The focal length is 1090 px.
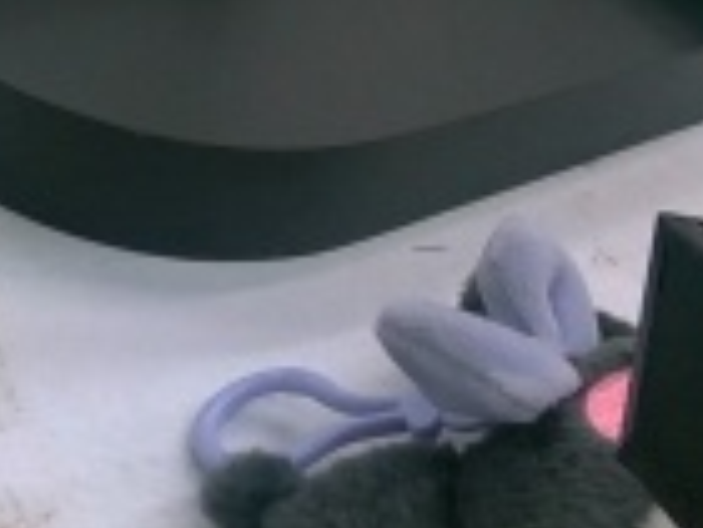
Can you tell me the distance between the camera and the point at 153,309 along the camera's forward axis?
21.9 centimetres

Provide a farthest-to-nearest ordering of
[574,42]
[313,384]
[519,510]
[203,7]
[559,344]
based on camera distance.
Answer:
[574,42] → [203,7] → [313,384] → [559,344] → [519,510]

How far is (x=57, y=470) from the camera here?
182 millimetres

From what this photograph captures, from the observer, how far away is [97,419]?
0.193 meters

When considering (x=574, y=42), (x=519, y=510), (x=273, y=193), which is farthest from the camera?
(x=574, y=42)

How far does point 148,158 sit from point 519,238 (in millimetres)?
76

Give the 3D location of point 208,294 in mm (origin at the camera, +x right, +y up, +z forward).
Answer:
(-30, -6, 228)

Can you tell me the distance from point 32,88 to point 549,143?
0.131 metres

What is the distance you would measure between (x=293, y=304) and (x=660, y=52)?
7.78 inches

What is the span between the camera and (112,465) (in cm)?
18.6

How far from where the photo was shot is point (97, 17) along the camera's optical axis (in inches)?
11.74

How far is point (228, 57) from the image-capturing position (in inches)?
11.82

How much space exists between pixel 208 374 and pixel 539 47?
191mm

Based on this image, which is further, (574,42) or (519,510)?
(574,42)

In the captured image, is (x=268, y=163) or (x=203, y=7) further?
(x=203, y=7)

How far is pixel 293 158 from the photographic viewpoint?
225 mm

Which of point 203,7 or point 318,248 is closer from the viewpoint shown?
point 318,248

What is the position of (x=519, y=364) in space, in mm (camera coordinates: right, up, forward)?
(23, -14, 163)

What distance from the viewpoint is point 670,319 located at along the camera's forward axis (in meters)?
0.105

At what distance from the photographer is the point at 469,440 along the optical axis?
179 mm

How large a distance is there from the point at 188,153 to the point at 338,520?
0.085 metres

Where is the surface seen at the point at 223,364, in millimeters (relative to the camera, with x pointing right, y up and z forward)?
(-26, -20, 213)

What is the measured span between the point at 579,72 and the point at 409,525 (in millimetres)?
222
